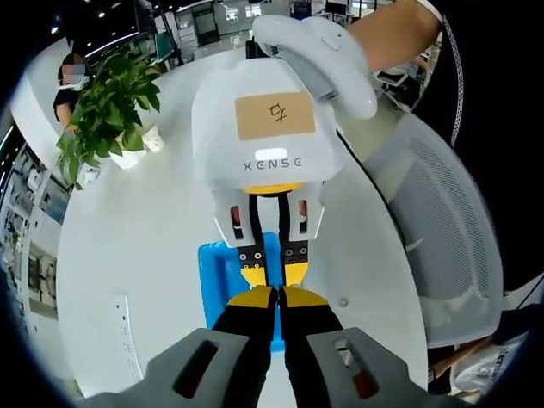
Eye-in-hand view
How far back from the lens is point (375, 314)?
About 22.0 centimeters.
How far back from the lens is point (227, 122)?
About 5.5 centimeters.
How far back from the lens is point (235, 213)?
About 13.7 centimeters.
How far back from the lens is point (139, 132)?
About 35.1 centimeters.
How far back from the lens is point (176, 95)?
About 66.6 centimeters.
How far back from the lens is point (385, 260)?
About 26.1 centimeters.
